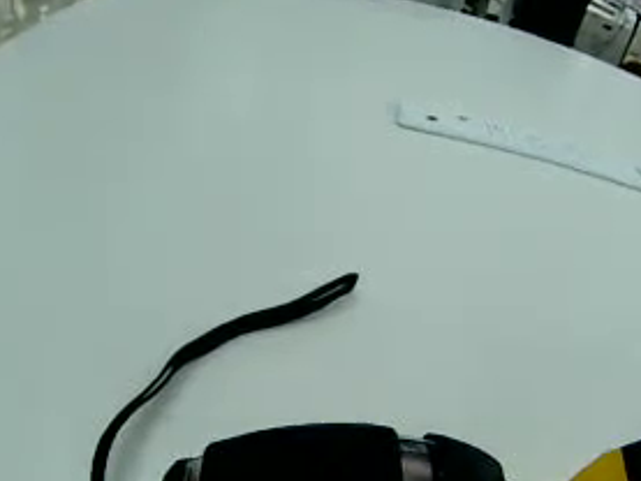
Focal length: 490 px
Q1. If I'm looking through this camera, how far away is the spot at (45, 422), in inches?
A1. 6.2

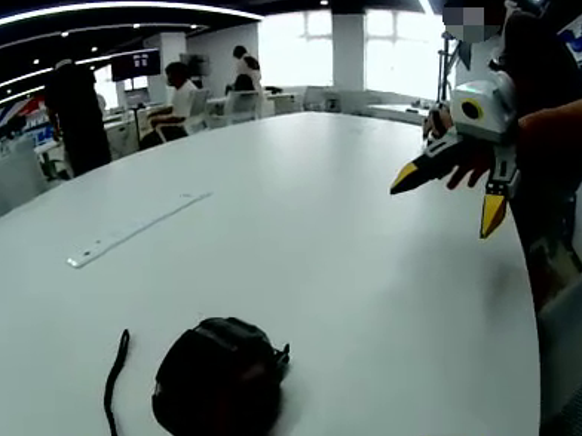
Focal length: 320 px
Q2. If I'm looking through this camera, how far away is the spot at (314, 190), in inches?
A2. 23.9

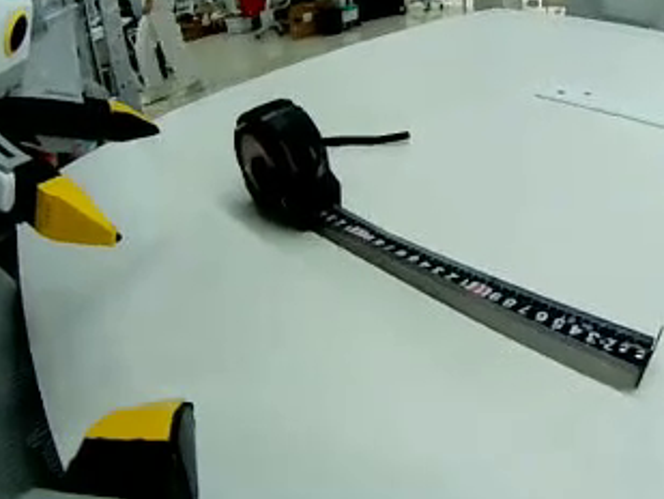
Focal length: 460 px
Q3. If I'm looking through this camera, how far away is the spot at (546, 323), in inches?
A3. 8.4

